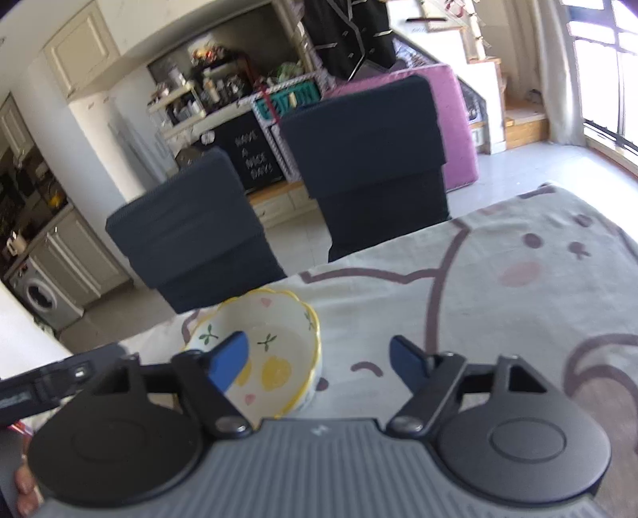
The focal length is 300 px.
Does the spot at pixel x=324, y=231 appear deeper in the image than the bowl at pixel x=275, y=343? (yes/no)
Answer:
yes
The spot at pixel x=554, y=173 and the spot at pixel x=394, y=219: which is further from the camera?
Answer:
The spot at pixel x=554, y=173, it's more distant.
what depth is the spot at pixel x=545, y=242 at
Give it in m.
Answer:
I'd estimate 0.258 m.
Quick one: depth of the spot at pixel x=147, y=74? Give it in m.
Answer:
1.541 m or so.
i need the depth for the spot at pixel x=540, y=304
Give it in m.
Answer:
The spot at pixel x=540, y=304 sits about 0.216 m away.
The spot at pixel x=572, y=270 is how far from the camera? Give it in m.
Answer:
That's 0.220 m.
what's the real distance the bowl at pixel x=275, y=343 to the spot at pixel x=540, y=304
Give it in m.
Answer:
0.263 m or so.
